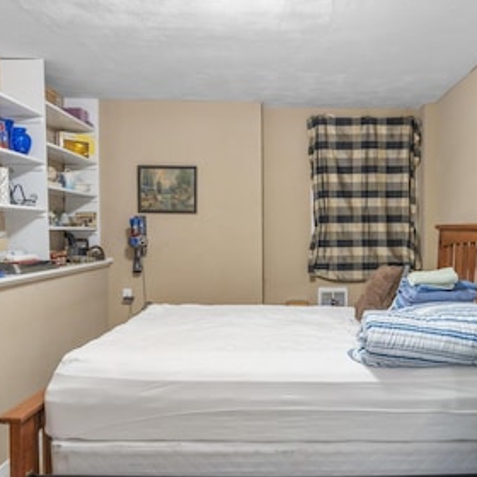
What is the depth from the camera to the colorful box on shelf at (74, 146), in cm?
369.1
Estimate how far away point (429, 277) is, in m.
2.285
